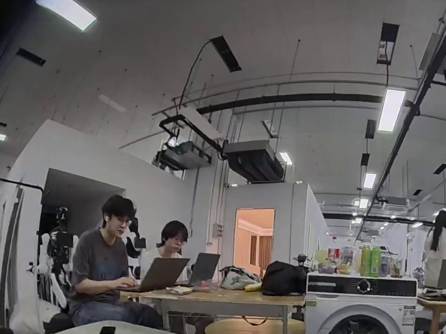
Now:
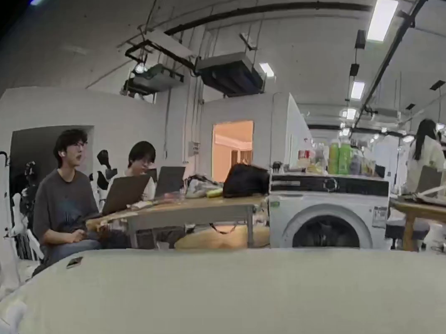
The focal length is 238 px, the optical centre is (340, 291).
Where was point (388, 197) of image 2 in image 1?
[416, 296]
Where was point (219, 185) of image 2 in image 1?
[256, 279]
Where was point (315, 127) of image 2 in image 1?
[329, 216]
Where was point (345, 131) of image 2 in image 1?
[357, 220]
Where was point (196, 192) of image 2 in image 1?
[234, 285]
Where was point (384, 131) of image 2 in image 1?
[393, 218]
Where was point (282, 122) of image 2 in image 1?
[301, 212]
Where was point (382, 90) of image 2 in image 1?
[392, 179]
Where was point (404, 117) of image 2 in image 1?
[412, 203]
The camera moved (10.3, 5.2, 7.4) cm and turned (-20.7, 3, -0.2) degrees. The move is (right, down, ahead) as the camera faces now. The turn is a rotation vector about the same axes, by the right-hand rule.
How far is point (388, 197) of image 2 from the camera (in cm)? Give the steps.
Match in image 1: (416, 296)
Lens distortion: too large to triangulate
Depth by eye ≈ 109.1 cm
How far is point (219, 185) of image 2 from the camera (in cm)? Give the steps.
Match in image 1: (256, 279)
Lens distortion: too large to triangulate
Depth by eye ≈ 110.2 cm
